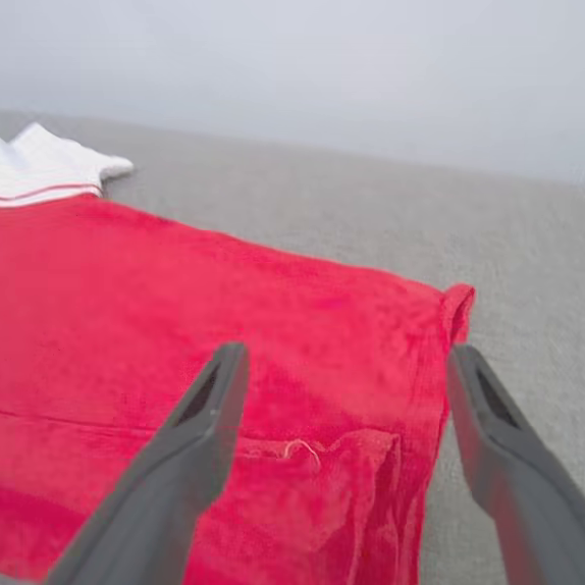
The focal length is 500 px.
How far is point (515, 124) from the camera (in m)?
0.598
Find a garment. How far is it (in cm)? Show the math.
Pixel: (97, 343)
Opposite edges: (27, 579), (135, 210)
Span in pixels = sqrt((135 - 27)**2 + (579 - 210)**2) = 384 px
Physical span ~ 22.4 cm
Distance from the camera = focal length * physical span / span in pixels = 500 * 22.4 / 384 = 29.2 cm
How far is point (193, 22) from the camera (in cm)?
60.2
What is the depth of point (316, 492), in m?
0.227
